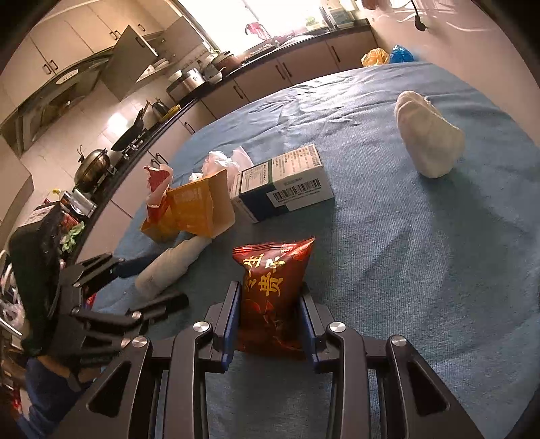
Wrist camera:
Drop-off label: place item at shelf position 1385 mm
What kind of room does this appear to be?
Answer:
It appears to be a kitchen.
Find the real distance, not the image one, between the surface at column 151, row 121 and the white-and-blue box at column 287, row 182. Measure in m. Return JSON.
Answer:
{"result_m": 2.013}
Give me the range from the camera to the surface at column 428, row 155. Measure in m. Return JSON.
Answer:
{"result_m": 0.106}
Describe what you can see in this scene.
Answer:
A black gripper reaches over a covered table, with a shiny packet between its fingers. A box with a barcode, some wrappers and a few pale objects lie further back. Behind the table is a kitchen counter with cabinets and pots.
From the dark red snack packet at column 273, row 287, how far is the white wad at column 429, row 138, in m? Return JSON.
Answer:
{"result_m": 0.142}
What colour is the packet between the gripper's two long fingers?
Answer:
The packet is dark red with gold markings.
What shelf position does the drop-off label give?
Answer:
The label gives a shelf position of 1385 mm.
